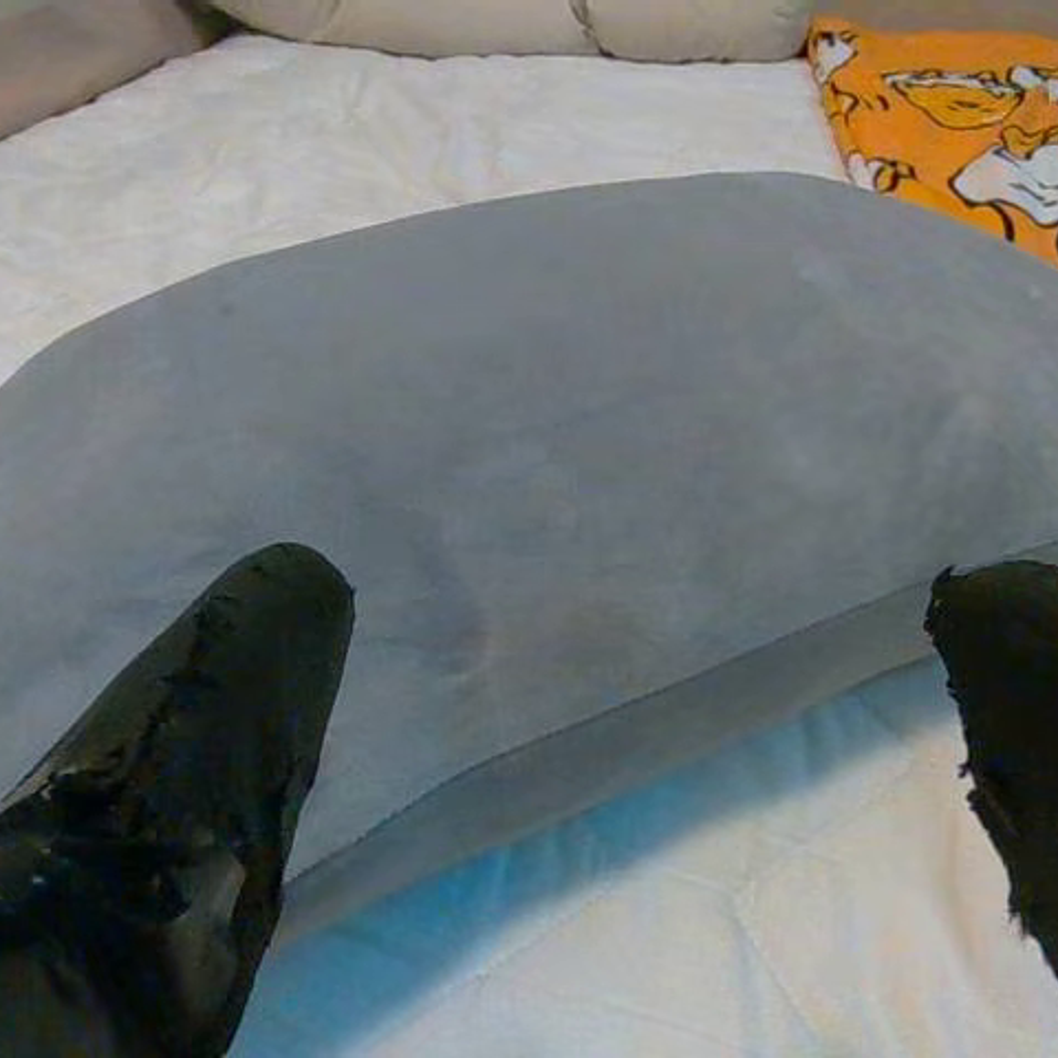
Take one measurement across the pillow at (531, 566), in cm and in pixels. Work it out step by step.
True size ≈ 18.4 cm
Edges: (387, 226), (625, 786)
Size in the image = √((625 − 387)² + (786 − 226)²) = 608 px
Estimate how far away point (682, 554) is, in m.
0.210
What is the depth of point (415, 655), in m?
0.191
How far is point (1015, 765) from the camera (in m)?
0.085
